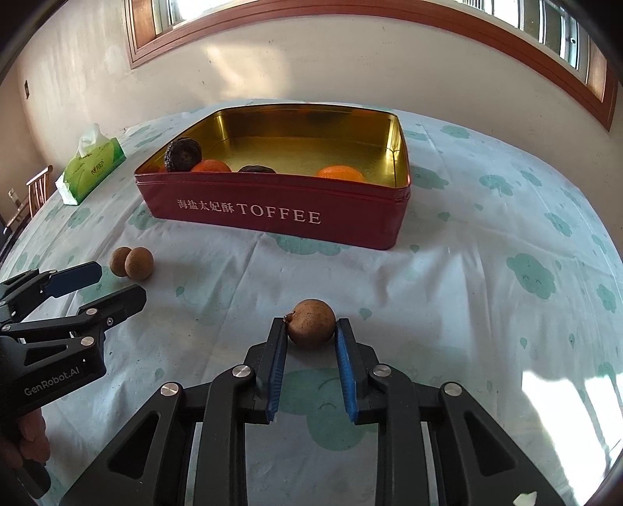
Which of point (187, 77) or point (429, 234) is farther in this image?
point (187, 77)

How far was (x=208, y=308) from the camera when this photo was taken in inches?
5.49

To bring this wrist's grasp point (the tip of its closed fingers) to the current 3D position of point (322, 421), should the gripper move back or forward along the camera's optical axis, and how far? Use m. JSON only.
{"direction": "back", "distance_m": 0.030}

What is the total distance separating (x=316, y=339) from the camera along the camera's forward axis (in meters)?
0.111

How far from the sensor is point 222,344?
125mm

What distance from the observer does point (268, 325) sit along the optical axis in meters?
0.132

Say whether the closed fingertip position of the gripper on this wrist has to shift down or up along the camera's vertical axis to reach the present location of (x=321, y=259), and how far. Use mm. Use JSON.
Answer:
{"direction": "up", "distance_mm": 40}

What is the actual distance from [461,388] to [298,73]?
2.126 feet

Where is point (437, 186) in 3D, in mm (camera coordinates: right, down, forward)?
(130, -80, 213)

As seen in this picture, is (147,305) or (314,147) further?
(314,147)

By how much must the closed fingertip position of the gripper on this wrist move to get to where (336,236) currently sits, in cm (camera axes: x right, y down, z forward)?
(1.7, -5.6, 3.6)

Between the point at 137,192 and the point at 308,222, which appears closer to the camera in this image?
the point at 308,222

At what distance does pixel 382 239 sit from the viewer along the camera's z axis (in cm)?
15.6

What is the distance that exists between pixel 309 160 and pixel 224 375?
231mm

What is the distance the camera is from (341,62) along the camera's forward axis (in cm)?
40.6

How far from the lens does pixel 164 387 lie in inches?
2.49

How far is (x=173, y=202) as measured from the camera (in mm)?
177

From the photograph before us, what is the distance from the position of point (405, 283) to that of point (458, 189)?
0.148 meters

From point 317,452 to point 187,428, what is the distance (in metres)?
0.065

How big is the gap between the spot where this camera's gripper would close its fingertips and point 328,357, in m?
0.017

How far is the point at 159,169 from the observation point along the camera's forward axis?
196 mm

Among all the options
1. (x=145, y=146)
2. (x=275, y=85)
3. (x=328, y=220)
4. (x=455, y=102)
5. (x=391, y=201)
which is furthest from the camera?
(x=275, y=85)

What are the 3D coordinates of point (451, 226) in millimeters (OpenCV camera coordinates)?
(118, -32, 175)

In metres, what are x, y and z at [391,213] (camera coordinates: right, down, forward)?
(0.050, -0.031, 0.139)

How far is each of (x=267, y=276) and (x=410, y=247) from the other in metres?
0.103

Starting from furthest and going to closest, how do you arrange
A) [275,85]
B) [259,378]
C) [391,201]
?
[275,85] > [391,201] > [259,378]

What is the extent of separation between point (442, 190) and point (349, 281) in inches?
5.90
